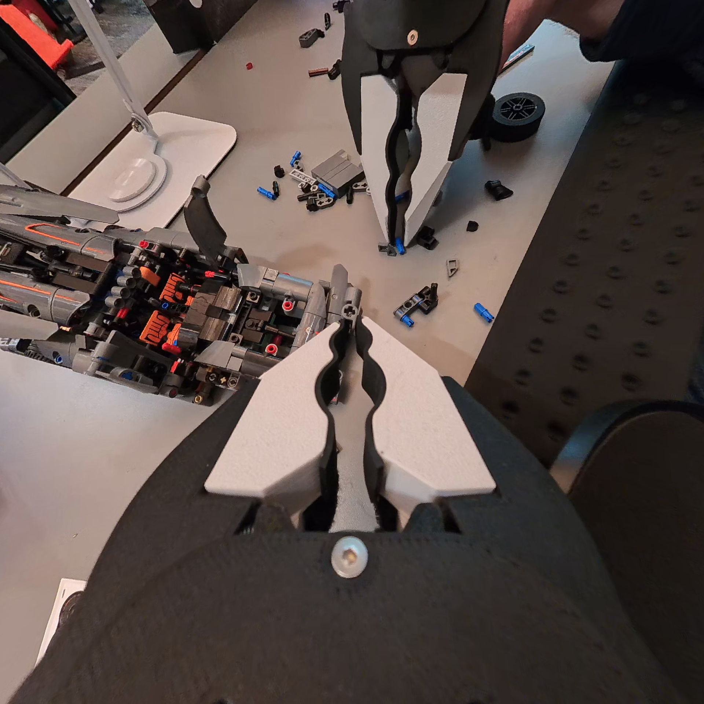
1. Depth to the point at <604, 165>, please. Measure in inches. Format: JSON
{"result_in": 8.2}
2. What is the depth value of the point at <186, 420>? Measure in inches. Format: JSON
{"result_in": 8.7}
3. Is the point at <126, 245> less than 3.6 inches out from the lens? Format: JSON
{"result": false}
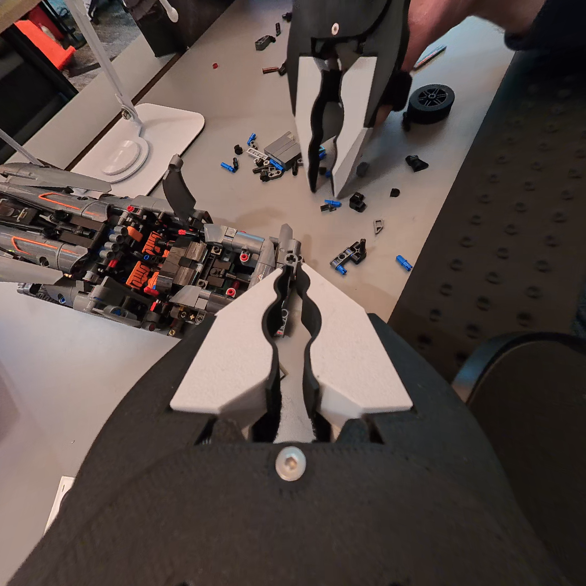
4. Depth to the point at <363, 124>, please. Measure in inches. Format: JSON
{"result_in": 7.5}
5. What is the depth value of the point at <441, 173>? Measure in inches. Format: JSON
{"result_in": 9.3}
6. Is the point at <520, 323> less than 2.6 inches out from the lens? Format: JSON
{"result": false}
